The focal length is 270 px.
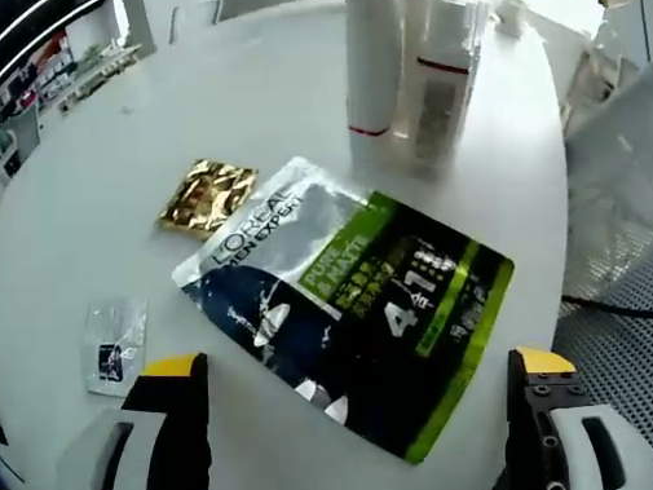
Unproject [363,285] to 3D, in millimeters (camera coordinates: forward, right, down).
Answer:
(134, 18, 20)

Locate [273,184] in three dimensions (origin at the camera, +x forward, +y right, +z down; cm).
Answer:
(17.9, -3.6, -4.0)

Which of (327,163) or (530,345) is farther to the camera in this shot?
(327,163)

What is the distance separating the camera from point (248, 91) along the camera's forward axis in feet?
0.90

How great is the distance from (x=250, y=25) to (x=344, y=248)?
824mm

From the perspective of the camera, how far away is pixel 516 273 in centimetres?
12.8

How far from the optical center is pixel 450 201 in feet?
0.52

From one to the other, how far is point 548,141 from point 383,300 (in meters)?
0.24

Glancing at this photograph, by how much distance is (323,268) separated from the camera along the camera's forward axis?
0.461 feet

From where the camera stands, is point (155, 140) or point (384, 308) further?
point (155, 140)

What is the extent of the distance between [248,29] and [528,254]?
79.8cm

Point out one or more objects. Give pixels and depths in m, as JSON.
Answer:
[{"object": "white tube", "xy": [370, 30], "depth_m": 0.100}, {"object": "flat sachet pack", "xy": [347, 301], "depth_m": 0.130}]

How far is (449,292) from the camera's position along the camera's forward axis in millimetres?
127

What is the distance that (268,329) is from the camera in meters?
0.13

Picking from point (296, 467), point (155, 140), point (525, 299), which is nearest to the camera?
point (296, 467)

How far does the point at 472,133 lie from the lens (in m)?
0.20

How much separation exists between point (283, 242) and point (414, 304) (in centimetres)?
7.7

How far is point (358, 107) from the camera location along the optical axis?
0.467ft
